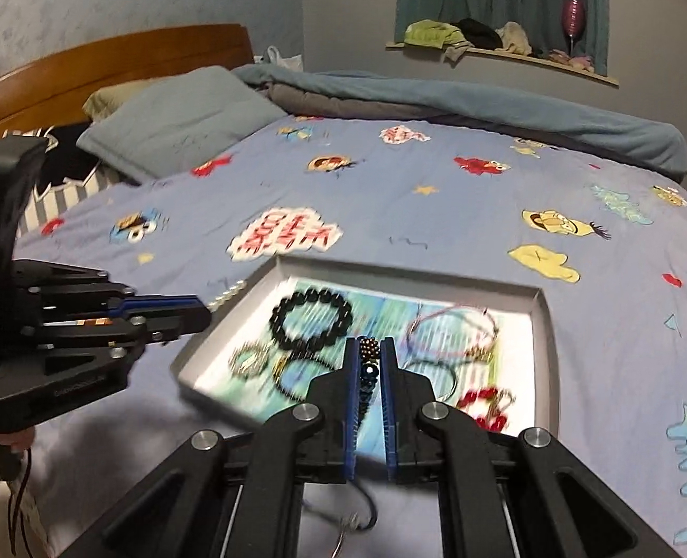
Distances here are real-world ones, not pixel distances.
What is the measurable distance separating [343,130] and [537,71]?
1.606 m

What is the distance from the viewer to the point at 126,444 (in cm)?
20.6

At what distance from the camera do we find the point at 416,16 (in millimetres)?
1688

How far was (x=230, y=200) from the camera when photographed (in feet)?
1.887

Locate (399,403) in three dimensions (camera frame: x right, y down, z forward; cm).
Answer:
(1.5, 3.4, 8.3)

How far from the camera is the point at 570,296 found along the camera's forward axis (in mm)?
301

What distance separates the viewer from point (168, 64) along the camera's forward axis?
1041mm

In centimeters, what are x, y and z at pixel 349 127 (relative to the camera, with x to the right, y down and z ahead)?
(1.2, -47.2, 94.0)

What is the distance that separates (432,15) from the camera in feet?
5.840

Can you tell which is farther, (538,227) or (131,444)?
(538,227)

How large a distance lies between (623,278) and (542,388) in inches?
9.92

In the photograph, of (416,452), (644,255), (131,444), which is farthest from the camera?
(644,255)

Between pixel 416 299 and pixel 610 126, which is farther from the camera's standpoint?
pixel 610 126

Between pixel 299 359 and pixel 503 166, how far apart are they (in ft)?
2.115

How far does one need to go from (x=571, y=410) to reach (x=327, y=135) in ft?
2.944

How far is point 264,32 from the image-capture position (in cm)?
156.4

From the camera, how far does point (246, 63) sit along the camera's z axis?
4.762 ft

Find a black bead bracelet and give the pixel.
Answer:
(313, 318)
